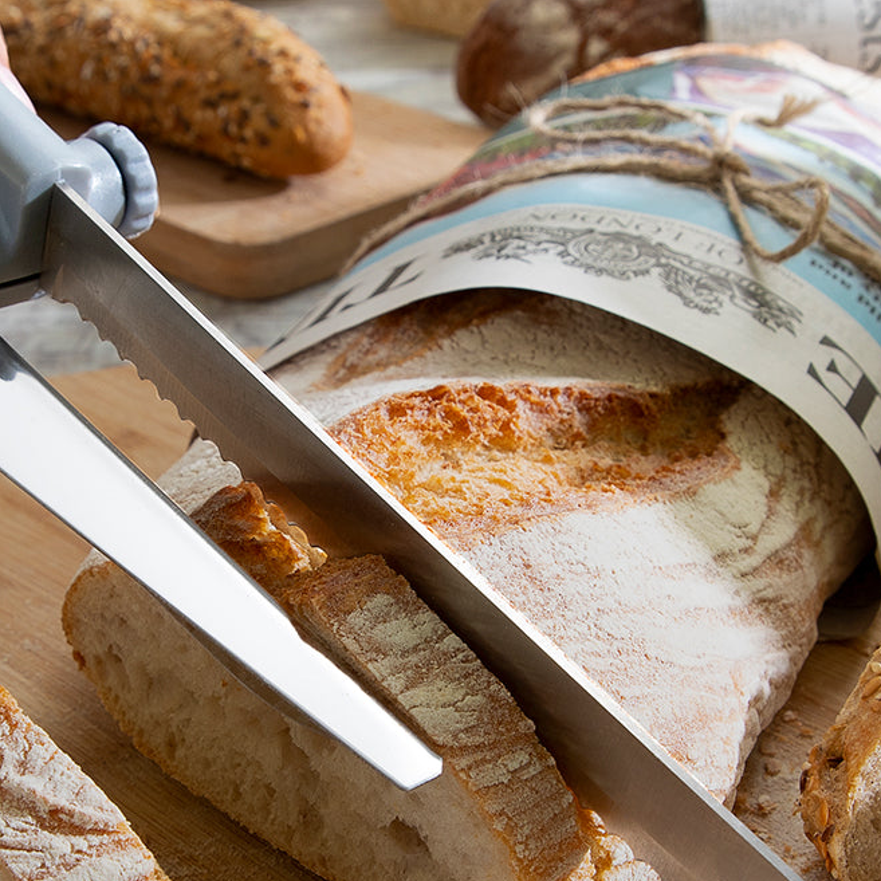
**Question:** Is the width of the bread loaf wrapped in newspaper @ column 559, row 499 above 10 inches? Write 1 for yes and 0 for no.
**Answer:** 0

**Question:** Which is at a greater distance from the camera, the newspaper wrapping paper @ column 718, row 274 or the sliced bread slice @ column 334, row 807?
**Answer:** It would be the newspaper wrapping paper.

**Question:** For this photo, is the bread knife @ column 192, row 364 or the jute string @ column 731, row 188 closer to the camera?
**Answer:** Looks like the bread knife.

